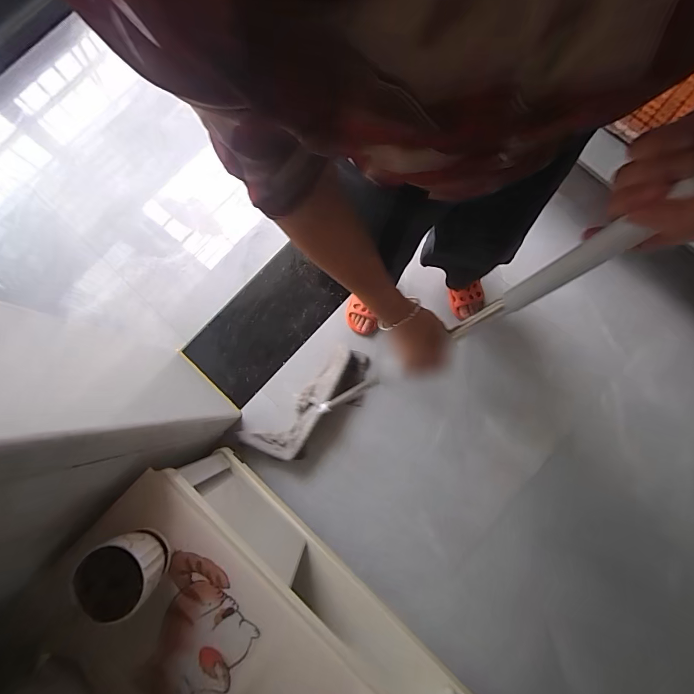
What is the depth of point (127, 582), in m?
0.560
